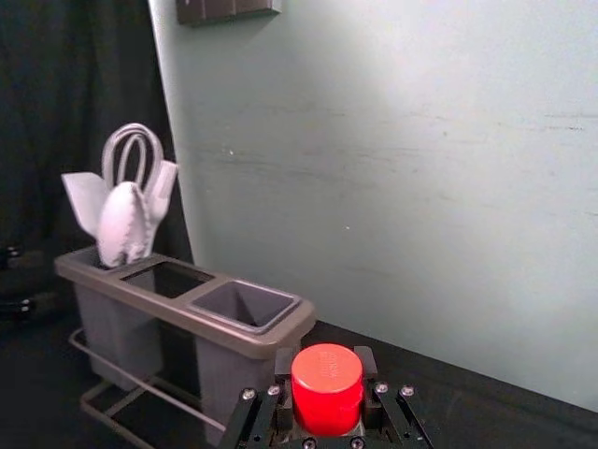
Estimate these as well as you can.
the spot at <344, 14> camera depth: 26.7 in
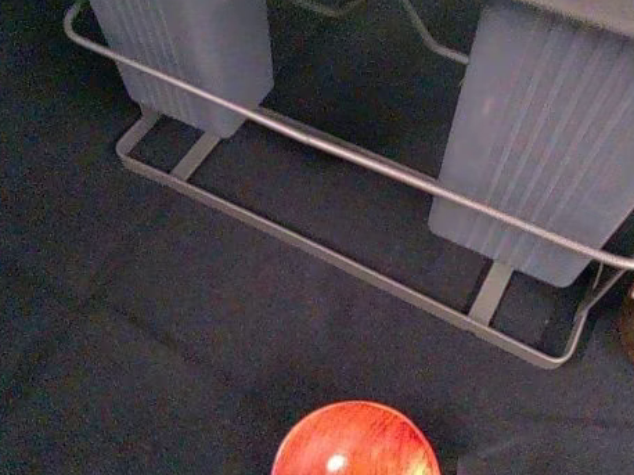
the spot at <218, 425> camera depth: 9.4 in
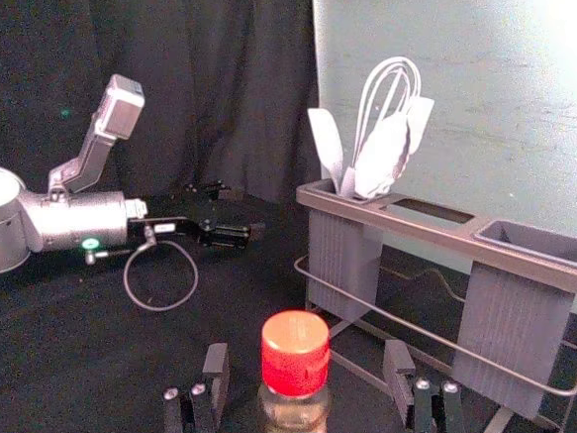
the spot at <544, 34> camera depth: 25.7 in
